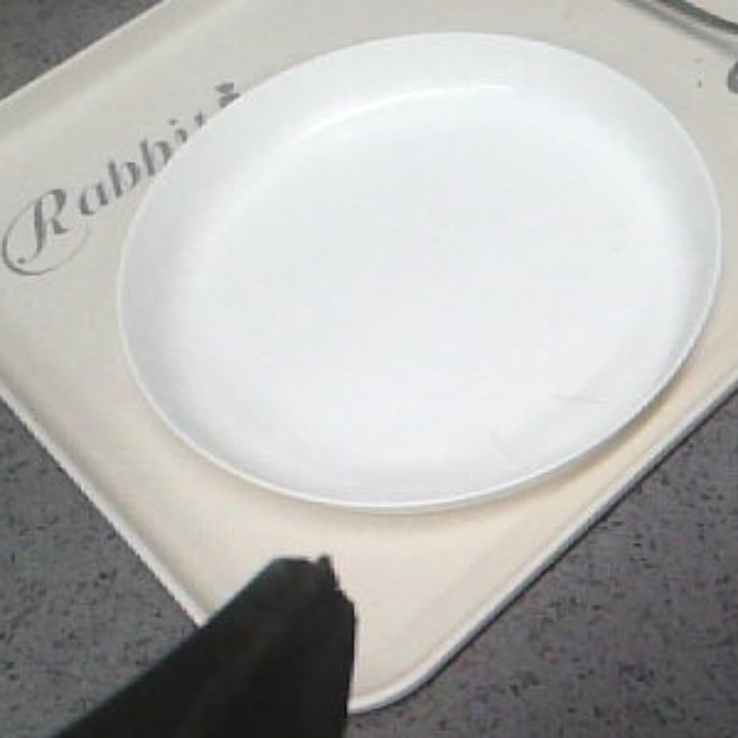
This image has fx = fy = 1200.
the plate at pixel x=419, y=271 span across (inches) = 7.1
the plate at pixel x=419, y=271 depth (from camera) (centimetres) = 38.2
